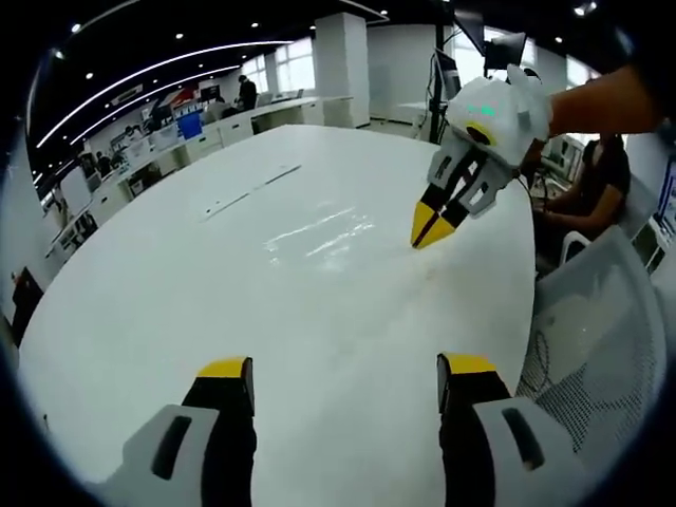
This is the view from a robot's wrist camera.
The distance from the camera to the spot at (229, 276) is 289 millimeters.
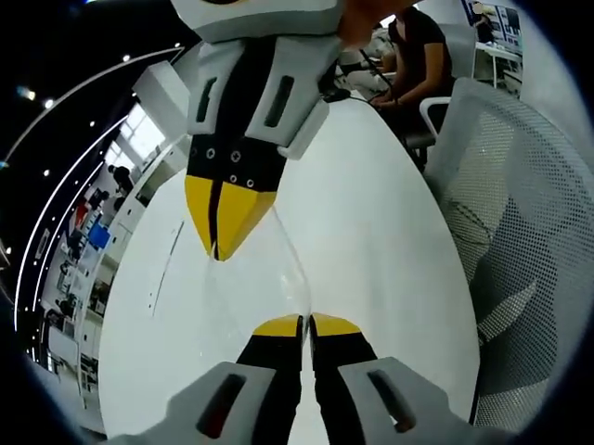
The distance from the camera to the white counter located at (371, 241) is 235 millimeters.
